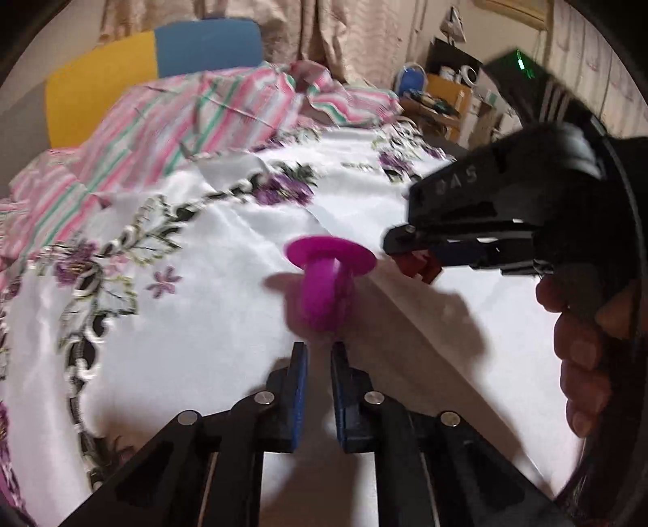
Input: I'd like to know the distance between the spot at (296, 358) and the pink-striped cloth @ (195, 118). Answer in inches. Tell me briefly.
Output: About 19.2 in apart.
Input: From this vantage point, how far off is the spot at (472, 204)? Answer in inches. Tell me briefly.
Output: 2.8 in from the camera.
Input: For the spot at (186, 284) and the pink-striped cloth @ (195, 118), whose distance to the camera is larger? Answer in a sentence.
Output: The pink-striped cloth @ (195, 118) is the farther one.
